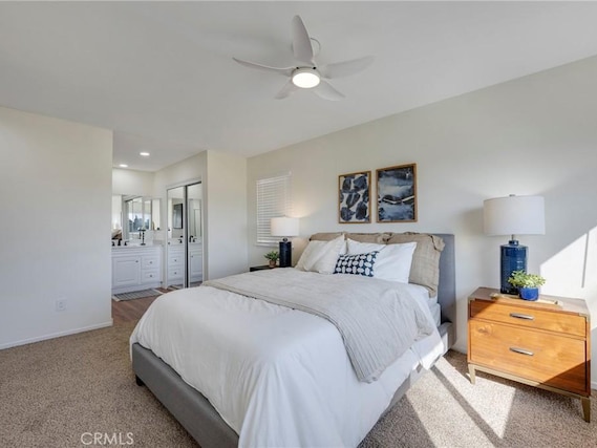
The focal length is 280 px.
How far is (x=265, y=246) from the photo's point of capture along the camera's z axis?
15.7ft

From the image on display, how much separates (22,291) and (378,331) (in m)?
3.75

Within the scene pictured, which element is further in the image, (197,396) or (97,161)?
(97,161)

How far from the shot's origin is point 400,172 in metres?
3.05

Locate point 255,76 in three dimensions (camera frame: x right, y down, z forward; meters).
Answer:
(-0.35, -1.23, 2.36)

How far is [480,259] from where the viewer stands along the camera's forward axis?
8.25 ft

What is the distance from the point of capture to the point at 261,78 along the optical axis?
2381 millimetres

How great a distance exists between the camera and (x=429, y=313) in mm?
2120

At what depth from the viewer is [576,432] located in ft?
5.14

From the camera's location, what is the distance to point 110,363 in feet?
8.60

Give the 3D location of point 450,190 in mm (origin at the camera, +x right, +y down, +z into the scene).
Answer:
(1515, -334, 2716)

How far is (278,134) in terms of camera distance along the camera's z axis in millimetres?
3877

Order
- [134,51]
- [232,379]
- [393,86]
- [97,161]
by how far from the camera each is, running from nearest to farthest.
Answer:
[232,379], [134,51], [393,86], [97,161]

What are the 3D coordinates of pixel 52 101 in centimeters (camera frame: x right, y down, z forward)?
(-241, -121, 288)

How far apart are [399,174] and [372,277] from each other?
1268mm

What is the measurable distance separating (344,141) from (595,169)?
7.82ft

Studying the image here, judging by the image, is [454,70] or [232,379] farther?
[454,70]

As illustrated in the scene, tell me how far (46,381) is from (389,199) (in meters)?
3.52

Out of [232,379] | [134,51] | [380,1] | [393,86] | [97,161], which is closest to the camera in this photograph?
[232,379]

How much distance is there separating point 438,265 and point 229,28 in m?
2.48

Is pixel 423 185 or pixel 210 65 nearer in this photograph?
pixel 210 65

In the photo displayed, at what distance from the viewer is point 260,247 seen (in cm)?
489

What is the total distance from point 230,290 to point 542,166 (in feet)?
8.92
